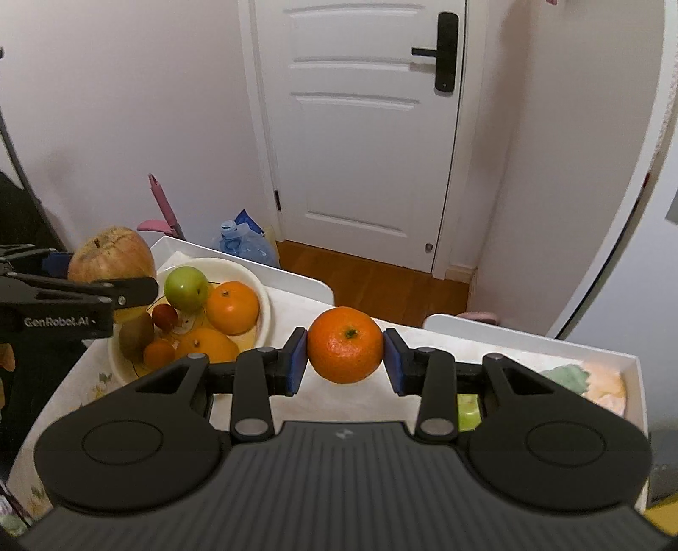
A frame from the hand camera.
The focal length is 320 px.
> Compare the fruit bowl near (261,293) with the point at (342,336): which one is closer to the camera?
point at (342,336)
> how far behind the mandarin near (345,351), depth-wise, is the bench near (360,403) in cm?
15.0
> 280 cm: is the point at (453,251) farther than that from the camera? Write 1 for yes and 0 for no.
0
